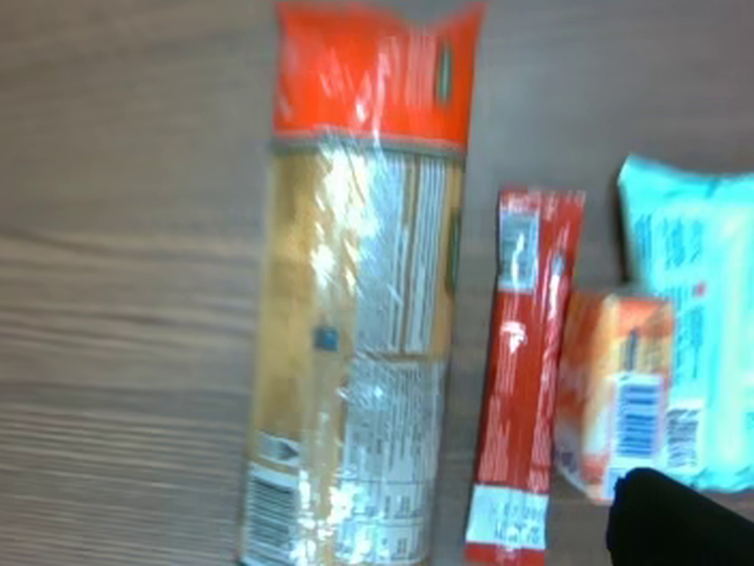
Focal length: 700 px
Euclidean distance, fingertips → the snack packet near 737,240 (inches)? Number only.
9

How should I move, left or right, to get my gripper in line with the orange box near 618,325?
right

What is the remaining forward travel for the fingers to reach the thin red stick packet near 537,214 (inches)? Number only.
8

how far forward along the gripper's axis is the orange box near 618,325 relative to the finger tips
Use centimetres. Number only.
13

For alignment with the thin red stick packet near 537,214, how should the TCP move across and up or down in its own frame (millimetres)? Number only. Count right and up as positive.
(+104, -35)

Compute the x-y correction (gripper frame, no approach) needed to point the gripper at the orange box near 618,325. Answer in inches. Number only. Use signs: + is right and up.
(+5, -2)

